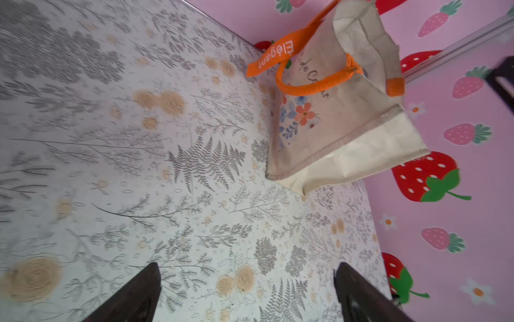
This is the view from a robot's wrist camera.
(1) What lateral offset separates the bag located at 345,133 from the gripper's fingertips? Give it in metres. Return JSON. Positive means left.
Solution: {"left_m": -0.151}
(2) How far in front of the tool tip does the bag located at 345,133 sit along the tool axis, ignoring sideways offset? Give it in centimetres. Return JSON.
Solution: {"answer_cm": 21.6}
